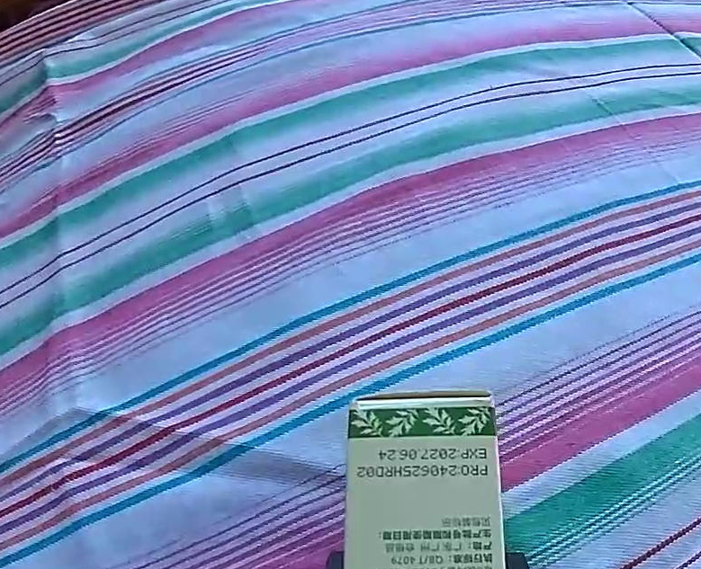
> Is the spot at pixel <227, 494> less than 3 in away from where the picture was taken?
no
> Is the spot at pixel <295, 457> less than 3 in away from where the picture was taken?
no
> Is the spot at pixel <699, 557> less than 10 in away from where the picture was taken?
yes
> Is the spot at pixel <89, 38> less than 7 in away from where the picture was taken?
no
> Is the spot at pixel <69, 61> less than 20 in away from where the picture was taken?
yes
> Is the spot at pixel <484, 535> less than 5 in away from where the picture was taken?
yes
